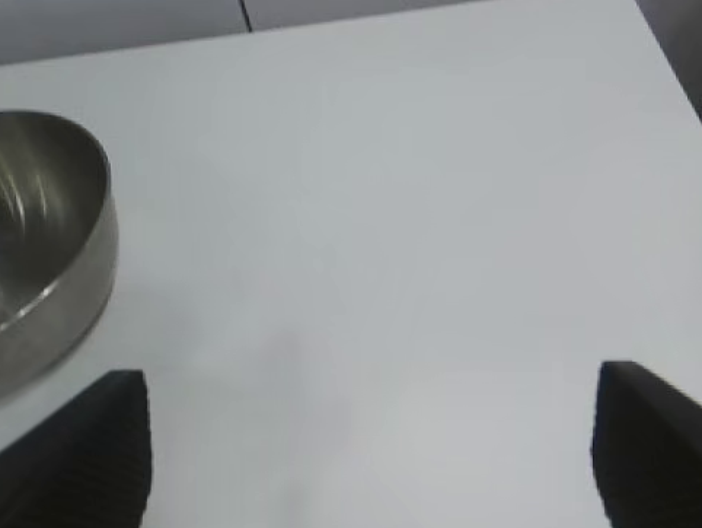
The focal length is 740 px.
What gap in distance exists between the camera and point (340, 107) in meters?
0.499

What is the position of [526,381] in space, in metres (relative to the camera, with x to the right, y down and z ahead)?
(0.086, 0.057, 0.370)

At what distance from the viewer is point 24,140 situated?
456mm

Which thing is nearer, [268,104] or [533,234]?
[533,234]

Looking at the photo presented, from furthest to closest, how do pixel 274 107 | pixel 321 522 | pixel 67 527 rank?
pixel 274 107 → pixel 321 522 → pixel 67 527

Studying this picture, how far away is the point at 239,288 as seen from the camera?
0.410 metres

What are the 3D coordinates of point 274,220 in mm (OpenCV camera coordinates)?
(-45, -25, 439)

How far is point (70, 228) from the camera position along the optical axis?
0.444 meters

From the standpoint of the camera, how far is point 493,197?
0.443 metres

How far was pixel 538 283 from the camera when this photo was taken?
0.405 m

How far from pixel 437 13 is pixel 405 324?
0.282 m

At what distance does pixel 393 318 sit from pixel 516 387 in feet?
0.233

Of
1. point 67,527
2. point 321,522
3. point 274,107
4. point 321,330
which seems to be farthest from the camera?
point 274,107

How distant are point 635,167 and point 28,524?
0.433 meters

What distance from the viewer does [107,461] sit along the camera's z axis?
4.11 inches

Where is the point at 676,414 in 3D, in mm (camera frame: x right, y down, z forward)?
(43, 20, 99)

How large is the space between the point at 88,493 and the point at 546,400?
29.6 centimetres

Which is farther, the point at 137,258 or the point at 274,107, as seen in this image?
the point at 274,107

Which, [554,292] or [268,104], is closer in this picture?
[554,292]

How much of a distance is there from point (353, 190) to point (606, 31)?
243 mm

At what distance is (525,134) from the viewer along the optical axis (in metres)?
0.475

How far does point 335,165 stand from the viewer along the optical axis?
46.6 cm

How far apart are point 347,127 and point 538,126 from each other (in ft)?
0.405
